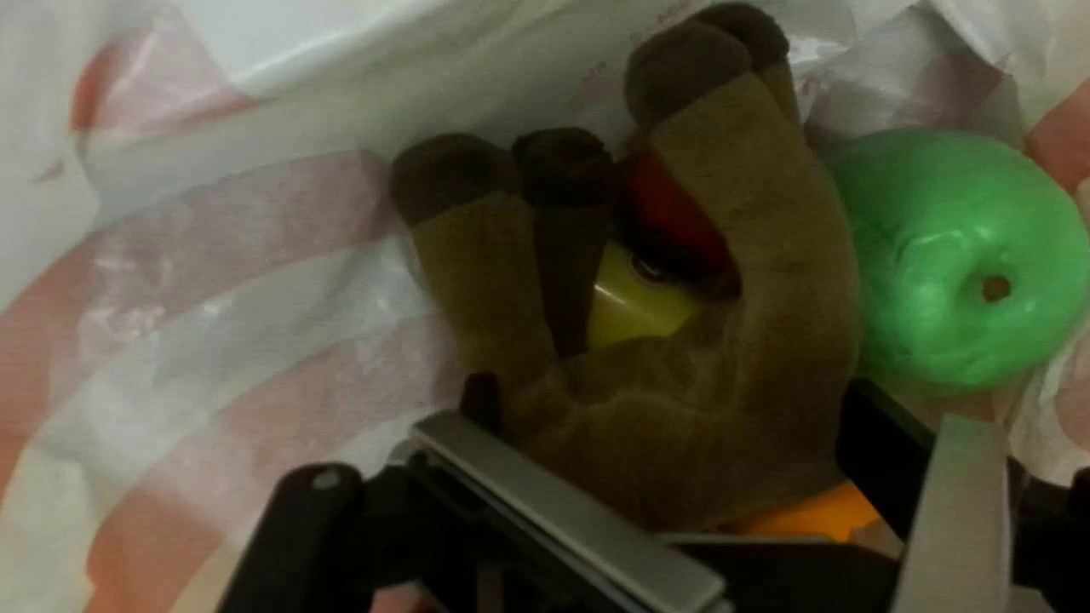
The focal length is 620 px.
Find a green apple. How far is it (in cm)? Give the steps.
Position in the image: (958, 265)
Endpoints: (946, 130), (989, 389)
Apparent size = sqrt((989 - 946)^2 + (389 - 130)^2) = 263 px
True size ≈ 6.8 cm
Depth = focal length * true size / apparent size = 620 * 6.8 / 263 = 16.0 cm
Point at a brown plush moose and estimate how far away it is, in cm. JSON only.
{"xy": [723, 374], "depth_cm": 14.3}
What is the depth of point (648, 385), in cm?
14.6
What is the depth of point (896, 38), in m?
0.179
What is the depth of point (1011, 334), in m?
0.153
